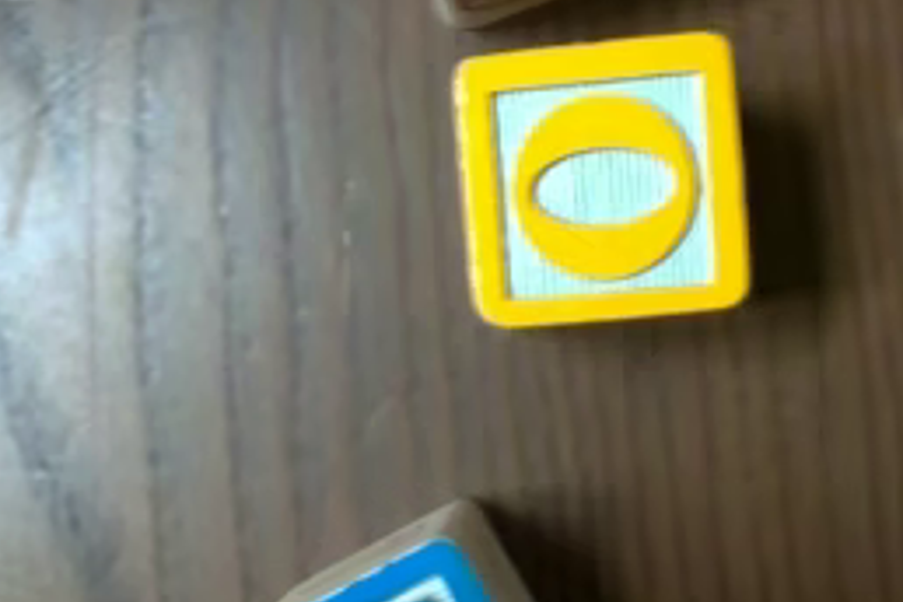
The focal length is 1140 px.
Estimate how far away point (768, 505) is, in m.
0.15
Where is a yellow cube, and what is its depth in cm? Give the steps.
Position in the image: (603, 176)
Edge pixels: (466, 194), (745, 168)
Apparent size = sqrt((745 - 466)**2 + (194 - 168)**2) = 280 px
Real size ~ 3.0 cm
Distance = focal length * real size / apparent size = 1140 * 3.0 / 280 = 12.2 cm
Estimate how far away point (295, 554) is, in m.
0.16
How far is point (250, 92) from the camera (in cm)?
15.4
